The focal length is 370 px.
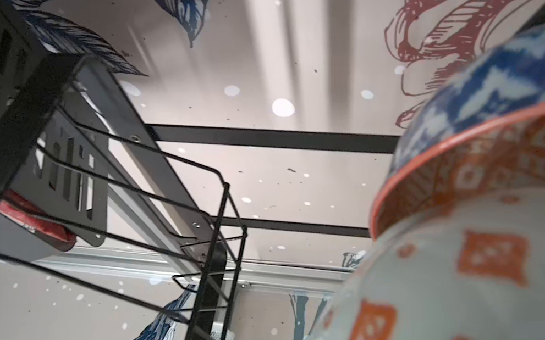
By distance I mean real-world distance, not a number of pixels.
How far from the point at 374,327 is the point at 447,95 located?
0.055 m

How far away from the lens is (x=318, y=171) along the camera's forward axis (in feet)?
1.423

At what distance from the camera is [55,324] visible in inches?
28.77

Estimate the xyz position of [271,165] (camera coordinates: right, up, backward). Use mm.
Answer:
(1, 5, -443)

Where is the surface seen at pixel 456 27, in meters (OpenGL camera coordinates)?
(0.131, 0.095, -0.254)

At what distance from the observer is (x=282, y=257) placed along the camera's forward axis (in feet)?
2.187

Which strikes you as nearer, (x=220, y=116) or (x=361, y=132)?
(x=361, y=132)

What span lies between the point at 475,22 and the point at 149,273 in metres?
0.676

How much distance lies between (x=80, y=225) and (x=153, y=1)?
0.545 ft

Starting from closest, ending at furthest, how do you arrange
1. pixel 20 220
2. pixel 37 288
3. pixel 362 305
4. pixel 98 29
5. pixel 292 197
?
pixel 362 305 → pixel 20 220 → pixel 98 29 → pixel 292 197 → pixel 37 288

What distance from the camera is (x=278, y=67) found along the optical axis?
1.054 feet

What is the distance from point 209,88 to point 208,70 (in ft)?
0.074

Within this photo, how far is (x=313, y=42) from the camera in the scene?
293mm

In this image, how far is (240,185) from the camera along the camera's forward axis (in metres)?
0.495

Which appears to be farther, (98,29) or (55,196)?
(98,29)

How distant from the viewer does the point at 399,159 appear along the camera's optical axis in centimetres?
9.6

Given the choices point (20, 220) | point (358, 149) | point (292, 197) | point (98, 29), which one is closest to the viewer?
point (20, 220)

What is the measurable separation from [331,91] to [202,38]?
0.118m

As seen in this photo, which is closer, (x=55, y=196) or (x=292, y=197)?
(x=55, y=196)

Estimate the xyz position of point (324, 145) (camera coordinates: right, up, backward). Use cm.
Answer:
(5.7, 2.5, -39.1)

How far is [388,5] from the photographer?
254 mm

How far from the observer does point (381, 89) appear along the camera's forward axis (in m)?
0.314

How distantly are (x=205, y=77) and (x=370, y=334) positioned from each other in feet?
1.042
